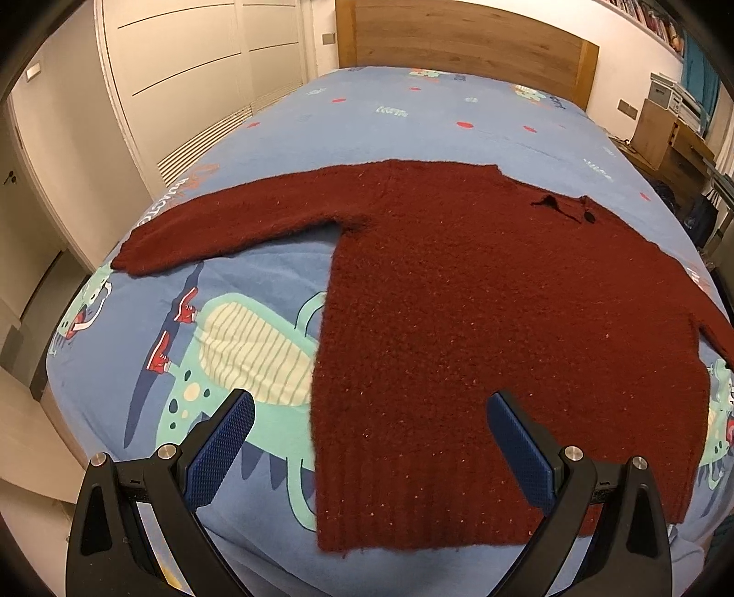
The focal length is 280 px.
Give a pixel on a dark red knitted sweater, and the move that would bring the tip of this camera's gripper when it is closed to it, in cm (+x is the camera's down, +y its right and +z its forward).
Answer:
(482, 321), offset (-2.4, 9.8, 9.7)

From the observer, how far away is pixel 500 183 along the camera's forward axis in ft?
1.100

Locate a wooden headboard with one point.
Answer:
(458, 41)

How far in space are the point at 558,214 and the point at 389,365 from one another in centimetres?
31.1

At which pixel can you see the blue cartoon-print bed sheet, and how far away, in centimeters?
[348,120], 56.5 centimeters

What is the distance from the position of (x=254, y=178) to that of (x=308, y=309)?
0.313m

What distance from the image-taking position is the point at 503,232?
28.2 cm

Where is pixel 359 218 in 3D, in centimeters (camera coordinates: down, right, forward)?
(-9.4, -0.9, 28.1)

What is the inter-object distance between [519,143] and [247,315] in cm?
66.6

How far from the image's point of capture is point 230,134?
2.010 ft

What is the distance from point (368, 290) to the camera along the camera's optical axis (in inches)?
9.77

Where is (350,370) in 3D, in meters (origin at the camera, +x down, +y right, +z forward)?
(0.046, -0.014, 0.211)

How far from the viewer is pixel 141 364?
23.2 cm

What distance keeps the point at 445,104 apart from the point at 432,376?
837mm

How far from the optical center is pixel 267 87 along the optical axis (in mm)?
1144

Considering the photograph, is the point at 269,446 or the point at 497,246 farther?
the point at 497,246

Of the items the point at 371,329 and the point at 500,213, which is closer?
the point at 371,329

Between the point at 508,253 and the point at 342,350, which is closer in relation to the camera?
the point at 342,350

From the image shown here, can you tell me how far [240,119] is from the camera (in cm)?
106.8

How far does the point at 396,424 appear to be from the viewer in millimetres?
188
